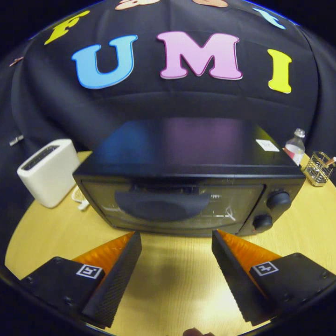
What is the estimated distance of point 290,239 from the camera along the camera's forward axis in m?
0.215

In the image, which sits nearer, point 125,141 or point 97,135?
point 125,141

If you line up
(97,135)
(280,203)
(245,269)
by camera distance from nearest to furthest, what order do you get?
(245,269), (280,203), (97,135)

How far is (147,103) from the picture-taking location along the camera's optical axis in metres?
0.609

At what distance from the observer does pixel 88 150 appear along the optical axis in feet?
2.475

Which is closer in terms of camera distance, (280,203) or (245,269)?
(245,269)

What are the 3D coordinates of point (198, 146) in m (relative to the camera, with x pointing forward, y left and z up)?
(0.208, -0.042, 0.034)

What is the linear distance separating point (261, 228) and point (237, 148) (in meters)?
0.152

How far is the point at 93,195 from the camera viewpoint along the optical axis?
0.690 feet

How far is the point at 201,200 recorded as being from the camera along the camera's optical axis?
0.173m

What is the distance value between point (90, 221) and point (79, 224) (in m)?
0.037

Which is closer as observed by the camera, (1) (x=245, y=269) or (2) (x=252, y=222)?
(1) (x=245, y=269)

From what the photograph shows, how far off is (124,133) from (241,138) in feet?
0.688

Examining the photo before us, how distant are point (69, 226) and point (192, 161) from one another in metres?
0.370

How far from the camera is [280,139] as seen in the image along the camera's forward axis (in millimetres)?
675

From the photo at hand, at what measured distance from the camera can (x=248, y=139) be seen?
0.719ft

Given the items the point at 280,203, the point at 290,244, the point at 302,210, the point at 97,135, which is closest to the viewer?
the point at 280,203

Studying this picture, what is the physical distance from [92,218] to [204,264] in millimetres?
289

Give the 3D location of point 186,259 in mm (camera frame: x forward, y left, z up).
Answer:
(234, -32, -195)

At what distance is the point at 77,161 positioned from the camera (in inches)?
17.61

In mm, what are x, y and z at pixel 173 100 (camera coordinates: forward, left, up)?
(596, -22, 331)

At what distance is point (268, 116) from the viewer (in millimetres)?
603

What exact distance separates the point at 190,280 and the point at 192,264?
0.040 meters
